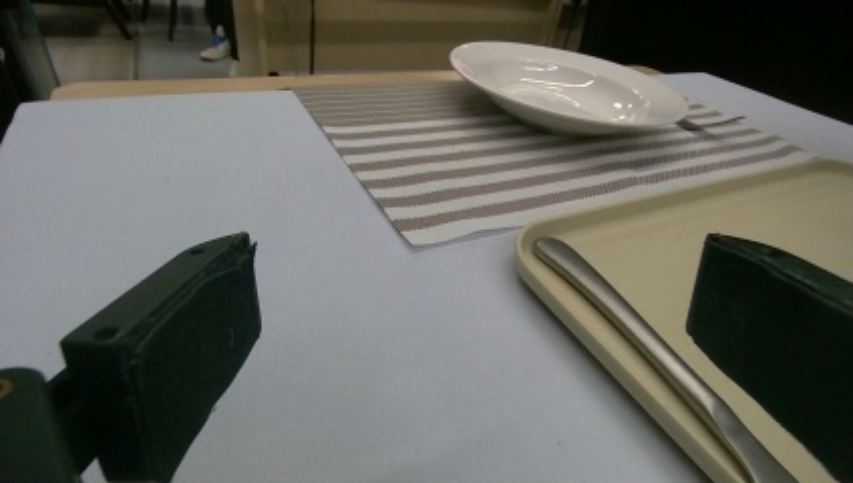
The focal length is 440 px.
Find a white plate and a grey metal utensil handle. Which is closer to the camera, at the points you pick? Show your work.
White plate: pixel (566, 91), depth ≈ 44.9 cm
Grey metal utensil handle: pixel (552, 250), depth ≈ 22.3 cm
Comparison: 22.3 < 44.9
Answer: grey metal utensil handle
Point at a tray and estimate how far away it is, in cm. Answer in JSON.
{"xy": [783, 206], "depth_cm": 31.4}
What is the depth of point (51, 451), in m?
0.04
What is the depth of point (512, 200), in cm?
27.7
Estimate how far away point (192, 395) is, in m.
0.07
